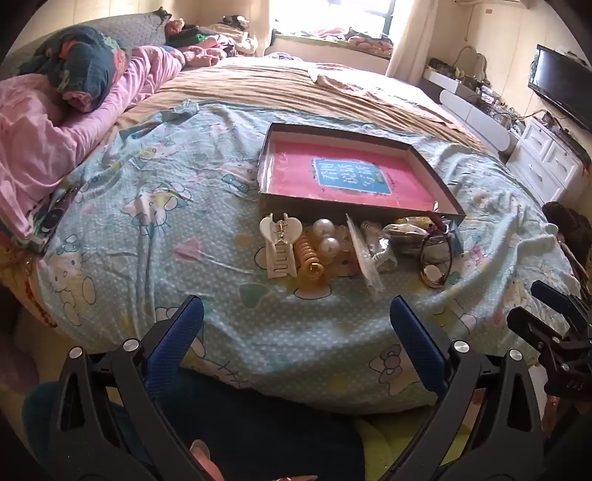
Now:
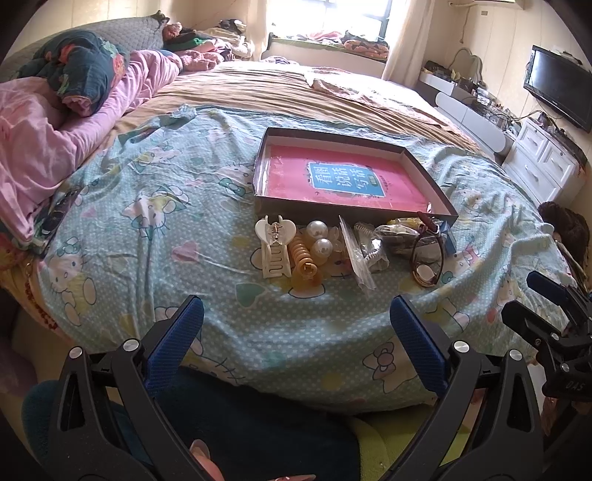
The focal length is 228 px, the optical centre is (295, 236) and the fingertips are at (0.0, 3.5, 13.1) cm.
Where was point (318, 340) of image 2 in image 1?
[324, 343]
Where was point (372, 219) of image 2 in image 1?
[379, 217]
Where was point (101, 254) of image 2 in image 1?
[101, 253]
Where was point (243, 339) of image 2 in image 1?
[246, 341]
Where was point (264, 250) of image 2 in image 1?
[269, 249]
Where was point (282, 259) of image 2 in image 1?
[287, 259]
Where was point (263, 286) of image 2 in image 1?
[268, 286]
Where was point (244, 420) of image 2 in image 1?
[247, 424]
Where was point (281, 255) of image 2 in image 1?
[286, 254]
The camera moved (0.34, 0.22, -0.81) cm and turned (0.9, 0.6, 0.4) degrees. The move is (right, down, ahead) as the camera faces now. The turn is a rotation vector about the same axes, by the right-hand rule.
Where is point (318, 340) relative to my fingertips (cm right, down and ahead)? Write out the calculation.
Match in image 1: (324, 343)
Lens distortion: small
Without the rotation = (324, 343) rotated by (-0.9, -0.6, -0.4) degrees = (323, 347)
Shift in y = 347 - 340 = 7 px, too small to triangulate
Depth ≈ 18.4 cm
Right of the camera ≈ 1.9 cm
Down from the camera ≈ 9.1 cm
Offset = (right, down, depth) - fingertips = (1.9, 9.1, 18.4) - (0.0, 3.5, 13.1) = (1.9, 5.6, 5.3) cm
Would closing now pinch that exact spot? no
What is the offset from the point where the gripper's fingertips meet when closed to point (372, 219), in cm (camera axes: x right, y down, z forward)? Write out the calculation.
Match in image 1: (379, 217)
Lens distortion: small
Without the rotation = (379, 217) rotated by (-0.9, -0.6, -0.4) degrees = (376, 220)
Shift in x = 376 - 372 = 4 px, too small to triangulate
Depth ≈ 27.6 cm
Right of the camera ≈ 9.7 cm
Down from the camera ≈ -2.2 cm
Offset = (right, down, depth) - fingertips = (9.7, -2.2, 27.6) - (0.0, 3.5, 13.1) = (9.7, -5.7, 14.5) cm
Would closing now pinch that exact spot? no
